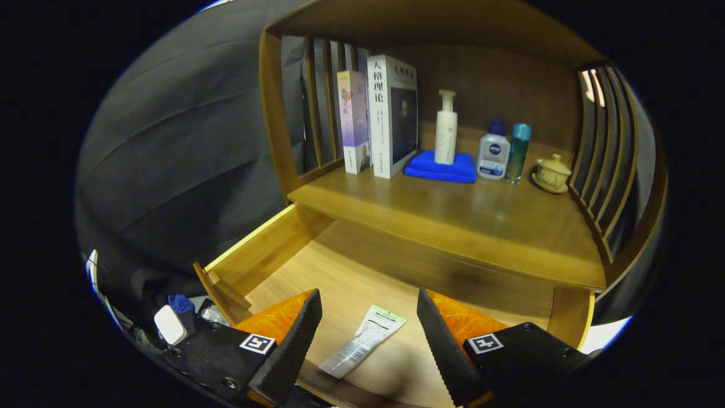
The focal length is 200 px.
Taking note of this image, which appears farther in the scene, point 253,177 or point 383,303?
point 253,177

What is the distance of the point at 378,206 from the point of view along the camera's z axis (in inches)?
11.81

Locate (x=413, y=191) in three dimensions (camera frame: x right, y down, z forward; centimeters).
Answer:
(8.4, -2.4, 32.9)

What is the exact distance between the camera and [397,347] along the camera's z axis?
0.637 feet

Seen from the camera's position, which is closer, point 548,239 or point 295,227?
point 548,239

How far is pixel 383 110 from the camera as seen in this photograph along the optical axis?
0.309 metres

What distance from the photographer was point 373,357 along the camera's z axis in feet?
0.603

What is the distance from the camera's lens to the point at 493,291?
242mm

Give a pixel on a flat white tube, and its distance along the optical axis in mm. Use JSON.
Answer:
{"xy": [363, 341], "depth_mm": 199}

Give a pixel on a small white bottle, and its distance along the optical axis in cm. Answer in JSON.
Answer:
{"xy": [493, 150], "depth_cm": 31.4}

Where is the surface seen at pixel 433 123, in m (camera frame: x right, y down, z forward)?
(0.169, -0.229, 0.445)

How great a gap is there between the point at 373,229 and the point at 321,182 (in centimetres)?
17.7

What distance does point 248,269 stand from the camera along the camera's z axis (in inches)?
11.02

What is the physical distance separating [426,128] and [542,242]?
394mm

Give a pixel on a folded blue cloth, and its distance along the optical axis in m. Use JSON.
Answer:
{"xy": [439, 170], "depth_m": 0.352}

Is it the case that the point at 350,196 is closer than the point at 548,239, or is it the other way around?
the point at 548,239

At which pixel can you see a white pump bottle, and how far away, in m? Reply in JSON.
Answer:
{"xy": [446, 129], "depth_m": 0.352}

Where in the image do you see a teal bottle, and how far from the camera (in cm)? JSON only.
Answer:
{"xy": [519, 150], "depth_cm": 29.3}

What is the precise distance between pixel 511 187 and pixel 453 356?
37.4 centimetres

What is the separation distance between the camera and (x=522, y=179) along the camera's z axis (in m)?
0.344

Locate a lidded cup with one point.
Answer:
(553, 174)

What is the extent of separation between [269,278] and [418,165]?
0.360m

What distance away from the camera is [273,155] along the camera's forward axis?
318 millimetres
